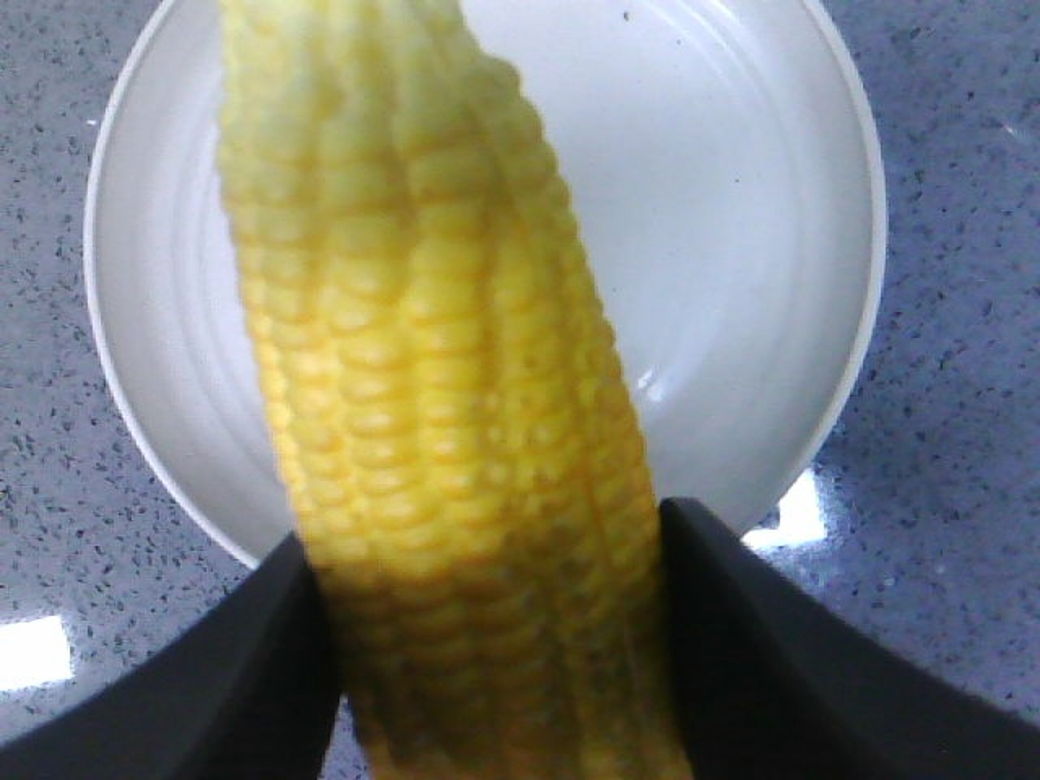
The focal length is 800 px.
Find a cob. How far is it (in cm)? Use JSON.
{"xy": [457, 434], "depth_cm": 8.8}
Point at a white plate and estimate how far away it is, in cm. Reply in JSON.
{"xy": [709, 122], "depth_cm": 20.6}
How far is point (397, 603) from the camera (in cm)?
9.3
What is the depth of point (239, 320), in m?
0.222
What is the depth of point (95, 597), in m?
0.232
